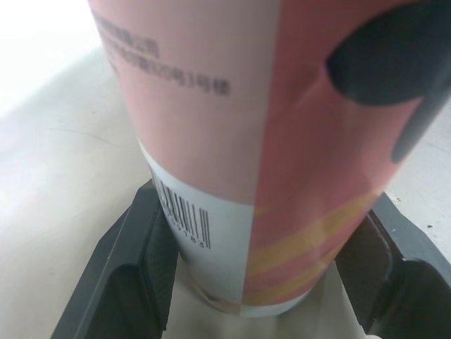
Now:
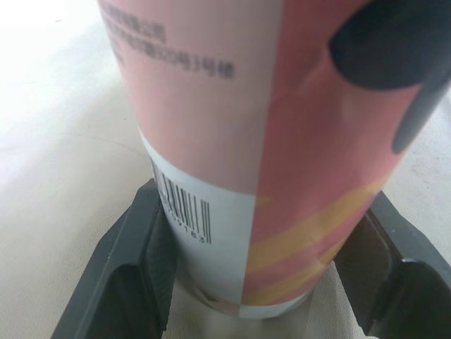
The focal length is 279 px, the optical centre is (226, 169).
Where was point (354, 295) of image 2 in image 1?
on the gripper
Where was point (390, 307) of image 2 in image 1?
on the gripper
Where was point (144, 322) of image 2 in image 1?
on the gripper
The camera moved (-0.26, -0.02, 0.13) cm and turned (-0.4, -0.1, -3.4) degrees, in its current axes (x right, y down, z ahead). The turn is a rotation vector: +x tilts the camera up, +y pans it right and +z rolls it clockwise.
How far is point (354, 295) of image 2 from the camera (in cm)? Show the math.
In image 1: it moves with the camera, so can't triangulate
Depth by eye: about 6.7 cm
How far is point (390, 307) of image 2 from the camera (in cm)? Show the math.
In image 1: it moves with the camera, so can't triangulate
Depth by eye: about 6.0 cm
